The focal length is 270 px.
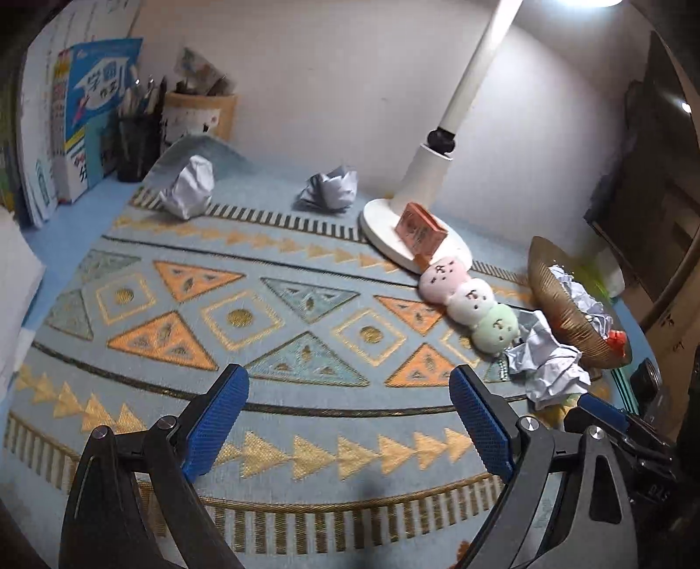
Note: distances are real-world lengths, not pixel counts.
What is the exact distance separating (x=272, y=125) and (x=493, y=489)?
0.46m

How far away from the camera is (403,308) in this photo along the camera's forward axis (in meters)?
0.24

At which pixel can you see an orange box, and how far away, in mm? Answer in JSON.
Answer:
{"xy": [420, 230], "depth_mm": 269}

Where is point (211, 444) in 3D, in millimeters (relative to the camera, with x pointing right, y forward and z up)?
(-44, 70, -50)

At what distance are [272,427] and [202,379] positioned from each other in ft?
0.17

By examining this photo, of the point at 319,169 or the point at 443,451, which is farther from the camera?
the point at 319,169

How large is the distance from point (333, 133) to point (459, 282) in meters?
0.26

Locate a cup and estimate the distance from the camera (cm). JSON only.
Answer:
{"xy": [199, 114], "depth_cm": 21.4}

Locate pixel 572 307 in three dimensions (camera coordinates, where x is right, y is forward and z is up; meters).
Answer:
(0.265, 0.233, -0.019)

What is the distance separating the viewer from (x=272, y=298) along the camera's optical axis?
0.667ft

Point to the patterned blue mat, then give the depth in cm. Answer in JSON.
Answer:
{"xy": [306, 280], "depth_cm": 22.9}

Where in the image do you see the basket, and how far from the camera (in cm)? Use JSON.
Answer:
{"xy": [555, 310], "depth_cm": 26.1}

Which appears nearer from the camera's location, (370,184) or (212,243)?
(212,243)

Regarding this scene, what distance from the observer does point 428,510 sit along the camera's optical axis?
0.12 m

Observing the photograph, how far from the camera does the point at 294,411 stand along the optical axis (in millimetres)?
147

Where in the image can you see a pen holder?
(136,144)

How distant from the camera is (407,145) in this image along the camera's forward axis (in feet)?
1.12

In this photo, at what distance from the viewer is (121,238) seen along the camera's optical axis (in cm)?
18.7

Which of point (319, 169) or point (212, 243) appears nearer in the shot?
point (212, 243)

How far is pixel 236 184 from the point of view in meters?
0.31

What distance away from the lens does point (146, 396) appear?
0.384ft

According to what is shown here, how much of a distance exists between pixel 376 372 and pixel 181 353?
0.439ft
